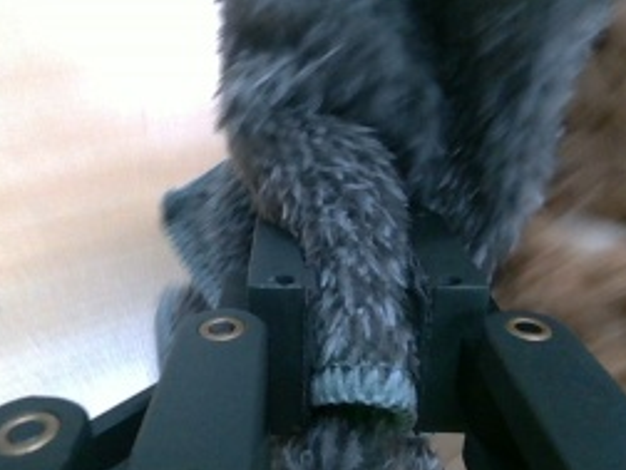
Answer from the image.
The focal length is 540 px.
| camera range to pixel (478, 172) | 10.5 centimetres |
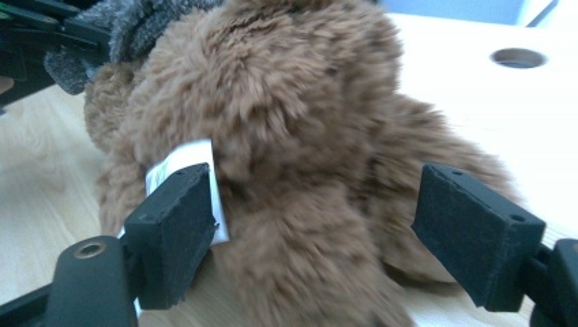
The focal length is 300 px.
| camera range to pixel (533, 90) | 27.6 centimetres |
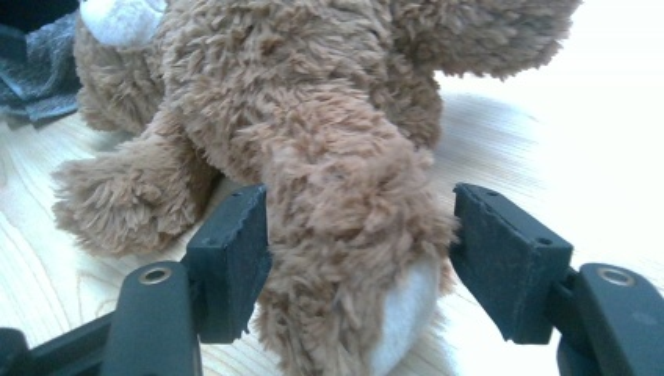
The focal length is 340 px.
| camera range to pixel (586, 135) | 19.8 centimetres |
